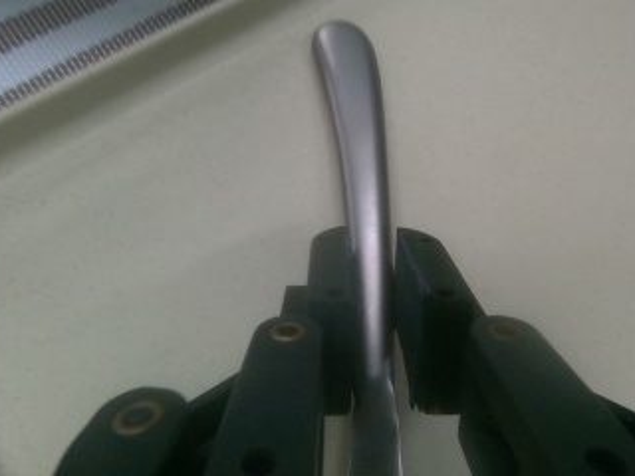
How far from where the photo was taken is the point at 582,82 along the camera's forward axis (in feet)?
0.461

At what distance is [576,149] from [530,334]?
9.1 centimetres

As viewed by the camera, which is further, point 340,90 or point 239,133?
point 239,133

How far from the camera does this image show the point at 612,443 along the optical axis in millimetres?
48

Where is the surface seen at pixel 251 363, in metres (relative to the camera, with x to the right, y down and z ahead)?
(-0.010, 0.019, 0.064)

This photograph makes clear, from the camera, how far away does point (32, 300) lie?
0.113m

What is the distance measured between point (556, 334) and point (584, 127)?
0.223 ft

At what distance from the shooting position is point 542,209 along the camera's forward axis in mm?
128

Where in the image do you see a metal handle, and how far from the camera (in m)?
(354, 149), 0.099 m

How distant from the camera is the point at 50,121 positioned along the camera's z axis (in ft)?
0.393

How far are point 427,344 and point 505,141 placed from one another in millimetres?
86

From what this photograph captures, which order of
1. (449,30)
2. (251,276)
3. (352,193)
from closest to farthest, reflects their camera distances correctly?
1. (352,193)
2. (251,276)
3. (449,30)

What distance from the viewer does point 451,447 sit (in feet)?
0.336

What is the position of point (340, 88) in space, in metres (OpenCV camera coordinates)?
(0.006, -0.037, 0.106)

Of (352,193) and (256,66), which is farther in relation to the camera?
(256,66)

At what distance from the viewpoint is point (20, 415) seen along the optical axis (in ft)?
0.350

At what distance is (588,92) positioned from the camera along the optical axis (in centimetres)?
14.0
